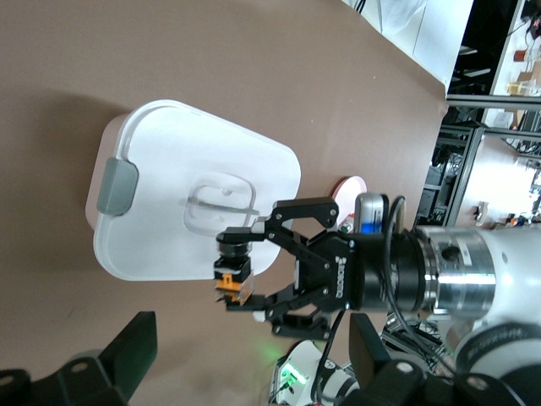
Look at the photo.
[request] Point [516, 241] closer than point [38, 164]? (yes/no)
[reply] yes
[request] please estimate depth for point [2, 273]
[millimetres]
[reply] The camera is 450 millimeters from point [2, 273].
[request] Where along the depth axis is point [482, 304], counting from the camera, in millimetres?
[reply] Looks like 271 millimeters.
[request] quick q: point [106, 24] farther from cam than the switch at [234, 269]? (yes/no)
[reply] yes
[request] Depth reading at point [101, 131], in millimetres?
[reply] About 489 millimeters.
[request] Between point [516, 241] and the switch at [234, 269], what's the distance, in millimetres?
[reply] ~255 millimeters
[request] How far away does point [359, 246] sit from the point where this was shot, in millimetres?
[reply] Estimated at 299 millimeters.
[request] Roughly how far is point [101, 131] from point [359, 246] in the actual scene, in millimetres?
[reply] My estimate is 415 millimeters.
